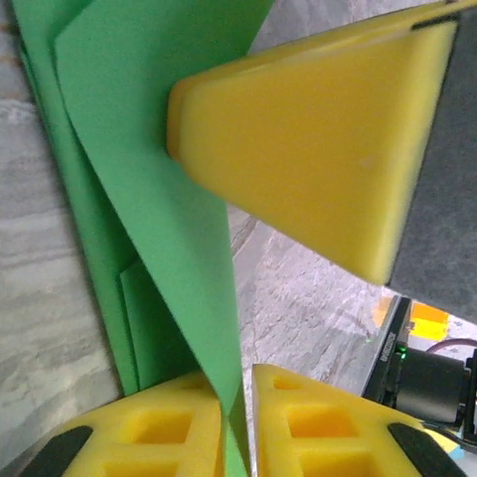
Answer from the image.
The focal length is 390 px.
* **jaw alignment to the paper at (116, 55) (cm; use signs: + is right and down):** (-1.9, -7.1)
